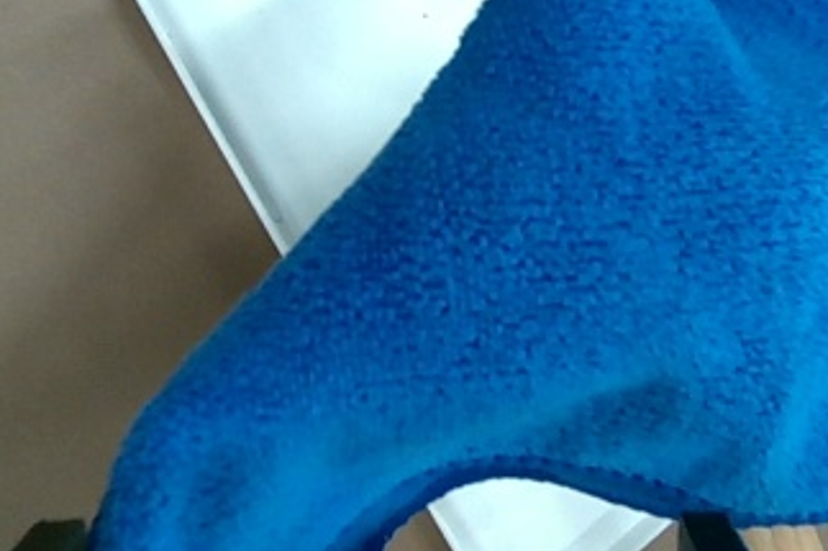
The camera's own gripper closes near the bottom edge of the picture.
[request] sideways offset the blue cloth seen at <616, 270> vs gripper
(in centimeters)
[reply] Right: 3.3 centimeters.
